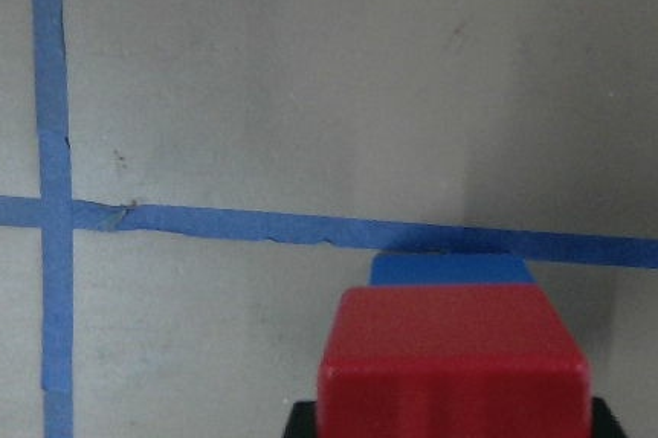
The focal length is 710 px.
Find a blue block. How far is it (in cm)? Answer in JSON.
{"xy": [449, 270], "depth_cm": 21.4}
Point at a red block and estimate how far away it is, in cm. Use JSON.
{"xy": [452, 411], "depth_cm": 13.2}
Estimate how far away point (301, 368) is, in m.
0.24
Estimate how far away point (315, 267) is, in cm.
23.1
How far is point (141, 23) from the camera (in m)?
0.22
